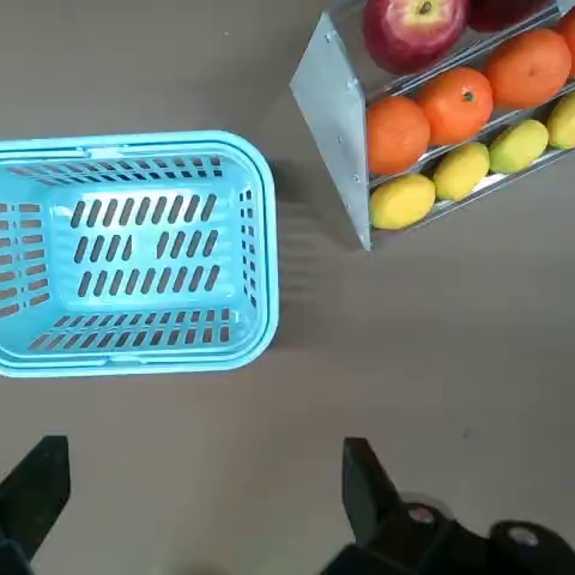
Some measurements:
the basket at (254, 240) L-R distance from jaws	25 millimetres right.
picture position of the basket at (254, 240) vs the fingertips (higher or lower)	Higher.
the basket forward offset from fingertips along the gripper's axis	341 millimetres.
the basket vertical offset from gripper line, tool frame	64 millimetres up.
